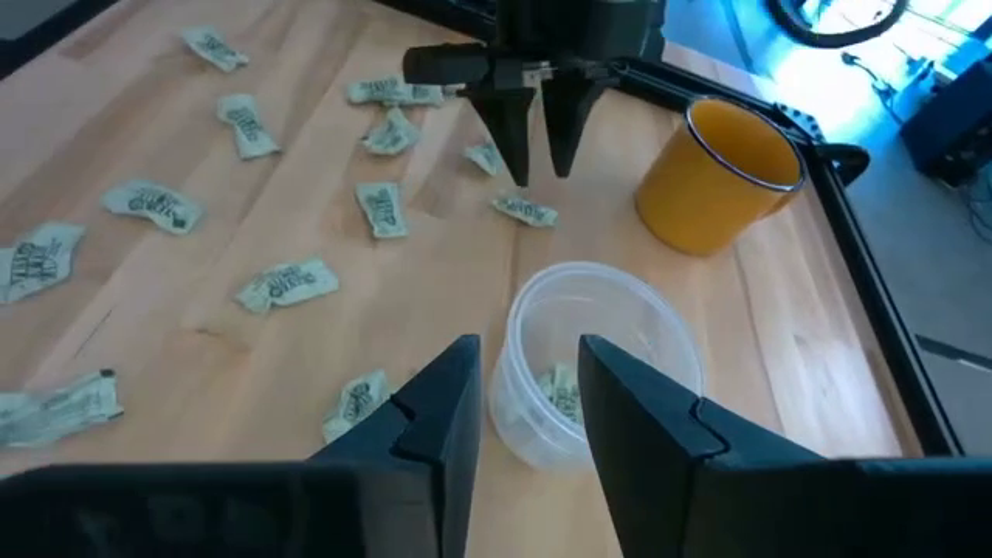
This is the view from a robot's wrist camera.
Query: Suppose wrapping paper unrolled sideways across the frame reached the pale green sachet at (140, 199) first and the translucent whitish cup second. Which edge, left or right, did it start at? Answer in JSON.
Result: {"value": "left"}
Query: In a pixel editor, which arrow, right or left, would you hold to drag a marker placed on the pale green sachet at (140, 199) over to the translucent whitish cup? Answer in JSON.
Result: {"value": "right"}
